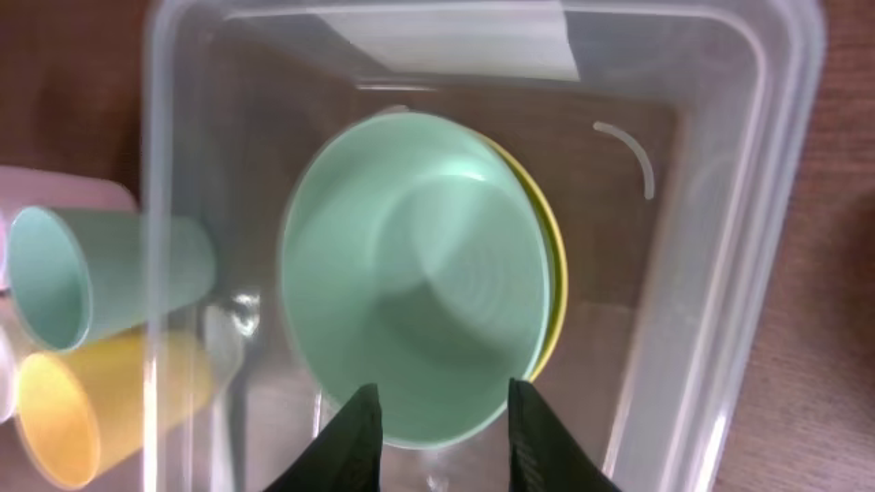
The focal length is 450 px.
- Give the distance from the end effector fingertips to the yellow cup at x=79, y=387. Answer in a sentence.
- The yellow cup at x=79, y=387 is 23.2 centimeters away.
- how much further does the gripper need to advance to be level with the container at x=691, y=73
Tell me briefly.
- 11.3 centimeters from the fingertips.
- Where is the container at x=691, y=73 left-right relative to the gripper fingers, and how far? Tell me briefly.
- Just about 10.0 centimeters to the right.
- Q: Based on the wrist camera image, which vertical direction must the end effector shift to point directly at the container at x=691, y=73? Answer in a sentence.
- That's a move up.
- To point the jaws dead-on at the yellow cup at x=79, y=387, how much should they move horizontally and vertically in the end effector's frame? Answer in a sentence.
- It's 18.5 centimeters to the left and 9.2 centimeters down in the gripper's frame.
